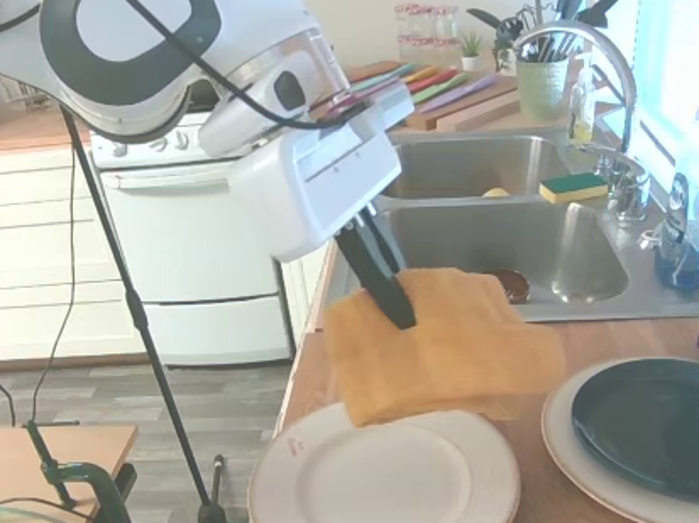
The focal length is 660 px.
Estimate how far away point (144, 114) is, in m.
0.44
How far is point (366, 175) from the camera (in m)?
0.51
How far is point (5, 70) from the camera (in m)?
0.50
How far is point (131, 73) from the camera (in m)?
0.41
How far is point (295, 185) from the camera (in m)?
0.41
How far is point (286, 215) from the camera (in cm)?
41.5
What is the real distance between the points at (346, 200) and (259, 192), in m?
0.07
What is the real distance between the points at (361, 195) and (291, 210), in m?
0.09
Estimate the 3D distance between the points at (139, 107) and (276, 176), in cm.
10.5
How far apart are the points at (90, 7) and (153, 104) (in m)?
0.06
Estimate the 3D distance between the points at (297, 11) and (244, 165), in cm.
11.7
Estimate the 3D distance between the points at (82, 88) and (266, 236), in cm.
14.4
